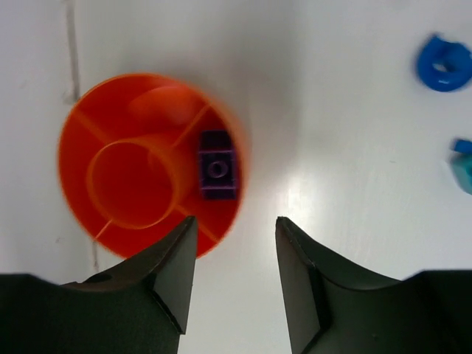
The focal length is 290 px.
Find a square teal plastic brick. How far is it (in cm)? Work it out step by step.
Pixel: (461, 164)
Endpoints: (461, 155), (461, 188)
Span in pixels = 188 - 155 = 33 px
Physical span: about 3.2 cm
Distance = focal length * physical span / span in pixels = 290 * 3.2 / 33 = 28.1 cm
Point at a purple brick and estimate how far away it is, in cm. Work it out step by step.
Pixel: (217, 155)
Endpoints: (215, 130), (219, 199)
Span in pixels = sqrt((219 - 215)^2 + (199 - 130)^2) = 69 px
Physical span: about 5.7 cm
Distance = focal length * physical span / span in pixels = 290 * 5.7 / 69 = 24.0 cm
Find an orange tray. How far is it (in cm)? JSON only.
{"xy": [115, 203], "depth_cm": 21.3}
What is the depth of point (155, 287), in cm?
7.3
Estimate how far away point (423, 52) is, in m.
0.25
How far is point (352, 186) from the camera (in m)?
0.29
